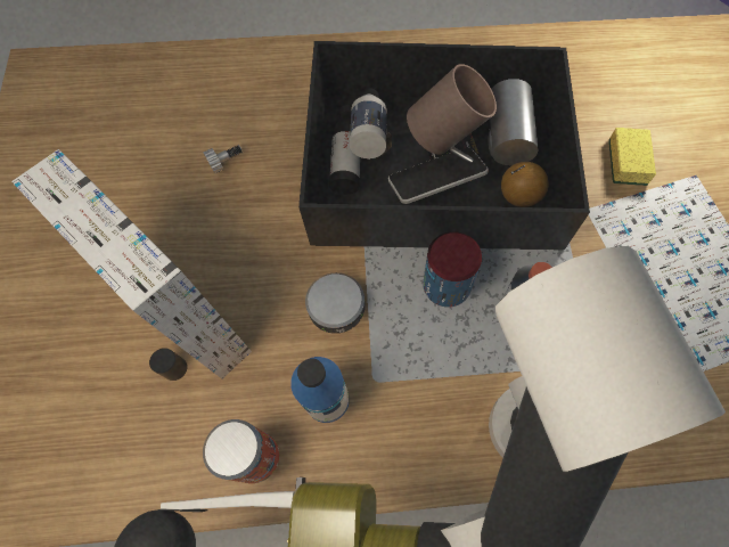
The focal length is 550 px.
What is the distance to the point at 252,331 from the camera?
32.26 inches

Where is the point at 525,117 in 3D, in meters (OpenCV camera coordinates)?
(0.246, -0.237, 0.825)

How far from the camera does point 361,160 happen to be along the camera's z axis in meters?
0.924

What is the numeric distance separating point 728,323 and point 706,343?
0.051 meters

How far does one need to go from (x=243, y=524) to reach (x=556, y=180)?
2.242 feet

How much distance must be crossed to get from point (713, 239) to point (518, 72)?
0.417m

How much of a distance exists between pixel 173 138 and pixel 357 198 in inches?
13.17

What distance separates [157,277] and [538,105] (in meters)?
0.722

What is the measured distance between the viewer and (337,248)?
0.866 m

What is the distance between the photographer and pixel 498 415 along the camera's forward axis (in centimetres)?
72.1

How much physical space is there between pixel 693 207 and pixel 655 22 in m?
0.413

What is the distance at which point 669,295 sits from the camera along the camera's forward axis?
2.664 feet

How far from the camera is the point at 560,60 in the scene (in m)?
0.863

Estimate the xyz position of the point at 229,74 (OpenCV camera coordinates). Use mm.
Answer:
(-241, -357, 1010)

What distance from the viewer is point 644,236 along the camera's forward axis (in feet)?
2.797

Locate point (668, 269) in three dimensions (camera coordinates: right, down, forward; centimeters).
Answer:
(47.4, -0.6, 82.9)

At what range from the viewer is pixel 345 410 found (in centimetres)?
76.2

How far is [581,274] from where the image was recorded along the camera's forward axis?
0.878 ft
